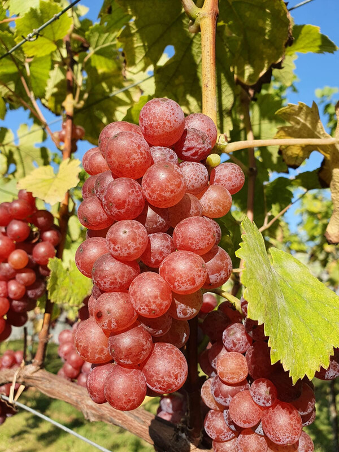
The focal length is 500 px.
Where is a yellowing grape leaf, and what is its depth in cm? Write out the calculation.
Location: (52, 181)
Edges: (19, 188), (80, 170)
Size in pixels = √((80 − 19)² + (188 − 170)²) = 64 px
Actual size ≈ 4.7 cm
Distance = focal length × actual size ÷ size in pixels = 500 × 4.7 ÷ 64 = 36.7 cm
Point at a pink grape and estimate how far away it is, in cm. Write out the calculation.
Location: (125, 388)
Edges: (118, 364), (129, 410)
Size in pixels = √((129 − 118)² + (410 − 364)²) = 47 px
Actual size ≈ 2.3 cm
Distance = focal length × actual size ÷ size in pixels = 500 × 2.3 ÷ 47 = 24.5 cm
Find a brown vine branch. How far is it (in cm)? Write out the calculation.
Location: (280, 214)
Edges: (259, 231), (308, 190)
Size in pixels = √((308 − 259)² + (231 − 190)²) = 64 px
Actual size ≈ 4.8 cm
Distance = focal length × actual size ÷ size in pixels = 500 × 4.8 ÷ 64 = 37.5 cm
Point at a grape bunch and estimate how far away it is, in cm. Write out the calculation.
Location: (150, 247)
Edges: (125, 408), (172, 100)
Size in pixels = √((172 − 125)² + (408 − 100)²) = 312 px
Actual size ≈ 15.4 cm
Distance = focal length × actual size ÷ size in pixels = 500 × 15.4 ÷ 312 = 24.7 cm
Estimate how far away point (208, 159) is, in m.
0.27
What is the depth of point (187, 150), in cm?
25.8
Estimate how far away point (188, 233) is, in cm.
24.2
